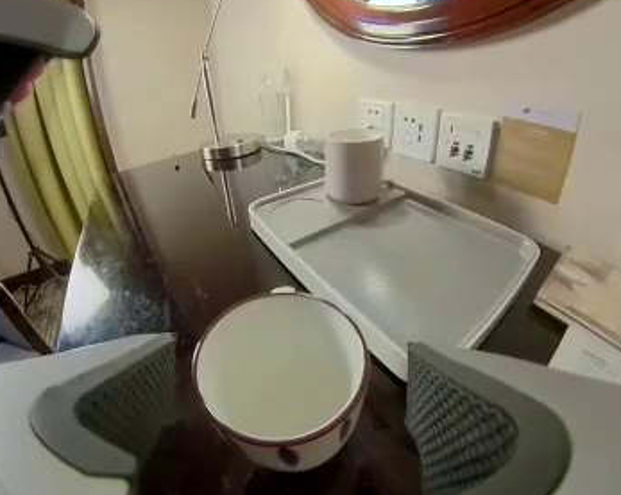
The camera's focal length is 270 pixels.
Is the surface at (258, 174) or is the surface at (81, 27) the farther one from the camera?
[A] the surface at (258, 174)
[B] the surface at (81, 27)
A
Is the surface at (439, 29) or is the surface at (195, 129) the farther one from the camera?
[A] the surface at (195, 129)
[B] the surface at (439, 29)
A
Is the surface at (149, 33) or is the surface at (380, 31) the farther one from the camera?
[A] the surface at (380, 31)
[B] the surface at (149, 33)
B
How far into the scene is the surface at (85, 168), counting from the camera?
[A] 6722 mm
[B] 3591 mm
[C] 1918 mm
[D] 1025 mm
D
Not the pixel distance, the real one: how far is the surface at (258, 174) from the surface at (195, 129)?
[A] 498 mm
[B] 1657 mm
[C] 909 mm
C
